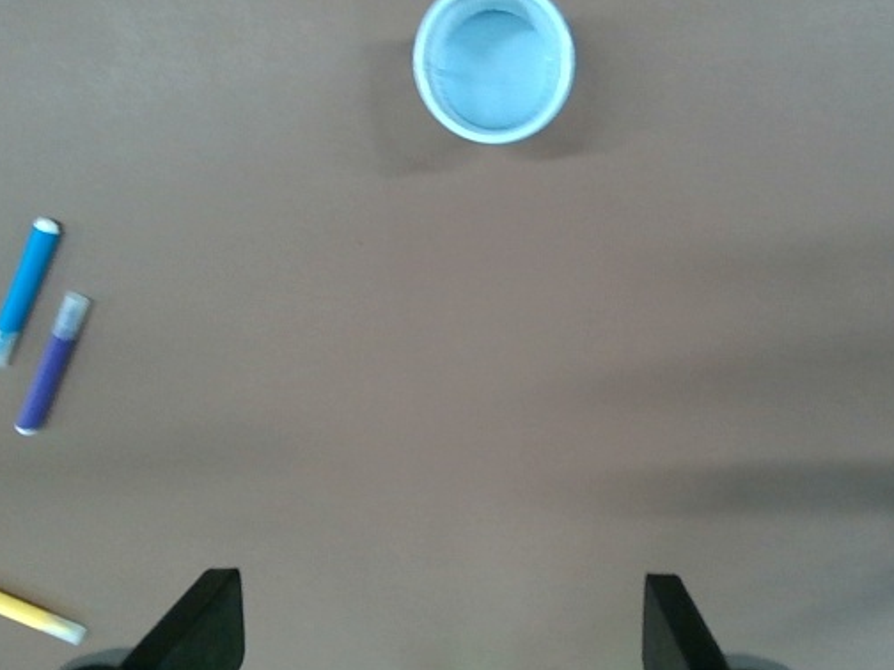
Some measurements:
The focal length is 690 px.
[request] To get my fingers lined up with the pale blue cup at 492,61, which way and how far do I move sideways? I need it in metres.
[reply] right: 0.012m
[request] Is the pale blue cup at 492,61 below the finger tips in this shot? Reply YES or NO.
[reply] NO
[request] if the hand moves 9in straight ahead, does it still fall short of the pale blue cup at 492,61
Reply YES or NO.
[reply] YES
